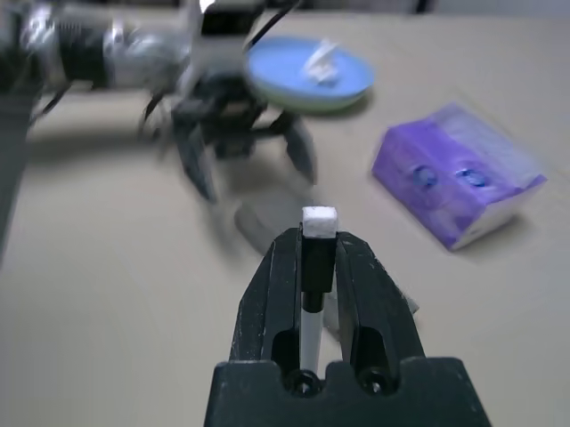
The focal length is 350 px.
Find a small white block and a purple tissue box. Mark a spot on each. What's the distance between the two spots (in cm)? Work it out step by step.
Small white block: at (319, 218), depth ~ 11.6 cm
Purple tissue box: at (454, 171), depth ~ 30.2 cm
Difference in the image plane ~ 14.3 cm
Depth difference = 30.2 - 11.6 = 18.6 cm
Straight-line distance = sqrt(difference in the image plane**2 + depth difference**2) = sqrt(14.3**2 + 18.6**2) = 23.5 cm
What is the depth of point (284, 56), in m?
0.55
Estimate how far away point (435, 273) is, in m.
0.30
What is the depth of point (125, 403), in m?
0.20
